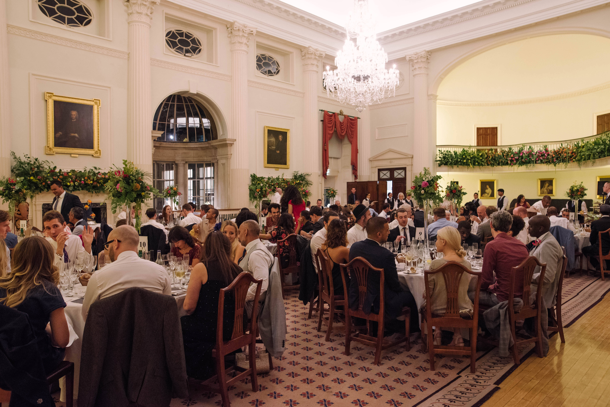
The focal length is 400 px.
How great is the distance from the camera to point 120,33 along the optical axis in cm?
1058

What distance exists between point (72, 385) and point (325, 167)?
44.4 feet

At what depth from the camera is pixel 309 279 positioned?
16.8ft

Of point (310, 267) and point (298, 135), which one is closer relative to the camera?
point (310, 267)

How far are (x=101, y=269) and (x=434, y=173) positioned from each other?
1492 cm

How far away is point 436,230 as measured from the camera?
634cm

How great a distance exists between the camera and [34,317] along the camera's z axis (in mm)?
2311

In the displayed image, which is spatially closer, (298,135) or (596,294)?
(596,294)

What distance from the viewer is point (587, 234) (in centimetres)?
807

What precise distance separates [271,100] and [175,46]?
3.58 metres

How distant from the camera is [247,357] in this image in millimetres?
3785

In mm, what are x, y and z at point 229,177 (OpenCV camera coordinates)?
(-2503, -860, 13141)

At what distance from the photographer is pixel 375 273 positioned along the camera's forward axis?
152 inches

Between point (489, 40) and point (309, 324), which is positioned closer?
point (309, 324)

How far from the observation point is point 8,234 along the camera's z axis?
4574 millimetres

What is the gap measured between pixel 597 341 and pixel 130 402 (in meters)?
4.76

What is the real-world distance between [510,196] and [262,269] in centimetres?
1837

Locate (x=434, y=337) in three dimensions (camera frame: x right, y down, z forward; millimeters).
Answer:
(1317, 1365, 4023)

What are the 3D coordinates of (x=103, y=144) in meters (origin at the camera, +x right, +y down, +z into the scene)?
(-5.29, -1.56, 10.38)

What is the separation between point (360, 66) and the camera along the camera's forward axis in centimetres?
1055

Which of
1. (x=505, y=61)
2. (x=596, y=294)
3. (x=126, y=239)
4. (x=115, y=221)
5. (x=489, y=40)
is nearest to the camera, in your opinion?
(x=126, y=239)

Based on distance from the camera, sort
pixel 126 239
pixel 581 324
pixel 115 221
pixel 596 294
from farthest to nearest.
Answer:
pixel 115 221 > pixel 596 294 > pixel 581 324 > pixel 126 239

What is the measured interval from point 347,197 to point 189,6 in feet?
29.8
